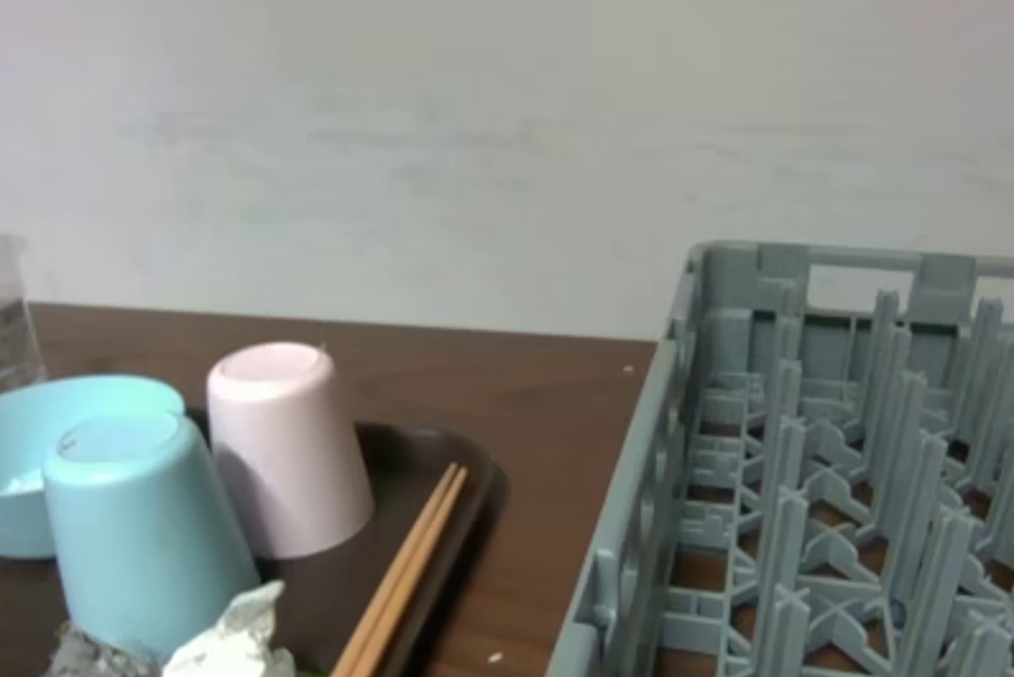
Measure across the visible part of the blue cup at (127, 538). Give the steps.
Actual size ≈ 6.9 cm
Edges: (59, 564), (229, 500)
Size in pixels = √((229 − 59)² + (564 − 500)²) = 182 px
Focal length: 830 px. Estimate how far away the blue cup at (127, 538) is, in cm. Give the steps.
Distance from the camera = focal length × actual size ÷ size in pixels = 830 × 6.9 ÷ 182 = 31.5 cm
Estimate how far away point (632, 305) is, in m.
0.613
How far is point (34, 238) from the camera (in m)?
0.662
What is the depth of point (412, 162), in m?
0.586
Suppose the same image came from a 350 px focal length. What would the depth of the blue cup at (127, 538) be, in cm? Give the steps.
Distance from the camera = focal length × actual size ÷ size in pixels = 350 × 6.9 ÷ 182 = 13.3 cm
